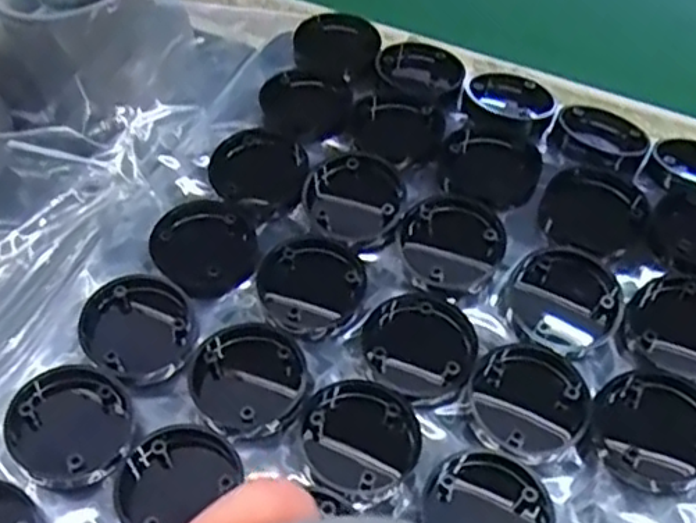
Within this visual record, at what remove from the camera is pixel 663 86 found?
4.771ft

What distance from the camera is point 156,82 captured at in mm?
261

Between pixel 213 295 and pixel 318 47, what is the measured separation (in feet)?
0.35

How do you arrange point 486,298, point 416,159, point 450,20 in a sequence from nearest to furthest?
point 486,298 < point 416,159 < point 450,20

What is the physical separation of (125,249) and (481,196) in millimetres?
107

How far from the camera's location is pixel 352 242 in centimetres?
23.5

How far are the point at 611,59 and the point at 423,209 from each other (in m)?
1.31

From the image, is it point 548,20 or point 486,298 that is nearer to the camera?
point 486,298

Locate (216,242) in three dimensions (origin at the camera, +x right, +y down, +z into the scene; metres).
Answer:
(-0.039, -0.006, 0.233)

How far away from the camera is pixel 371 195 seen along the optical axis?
0.786ft

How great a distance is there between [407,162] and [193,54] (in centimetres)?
8.2

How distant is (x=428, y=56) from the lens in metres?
0.28

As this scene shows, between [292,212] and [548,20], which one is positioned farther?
[548,20]

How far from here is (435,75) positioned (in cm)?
28.5

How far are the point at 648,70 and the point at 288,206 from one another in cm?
135.8

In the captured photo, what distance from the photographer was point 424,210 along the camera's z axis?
237 mm

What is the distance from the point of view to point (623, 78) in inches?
56.61

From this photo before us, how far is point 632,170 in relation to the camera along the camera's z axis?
26.3 cm

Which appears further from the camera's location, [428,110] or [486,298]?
[428,110]

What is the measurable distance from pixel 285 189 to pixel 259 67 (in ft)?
0.21

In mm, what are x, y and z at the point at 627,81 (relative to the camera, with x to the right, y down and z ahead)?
(494, -318, 1437)

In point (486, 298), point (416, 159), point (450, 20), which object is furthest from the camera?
point (450, 20)

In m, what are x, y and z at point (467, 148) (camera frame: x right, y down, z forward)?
(0.037, -0.035, 0.250)
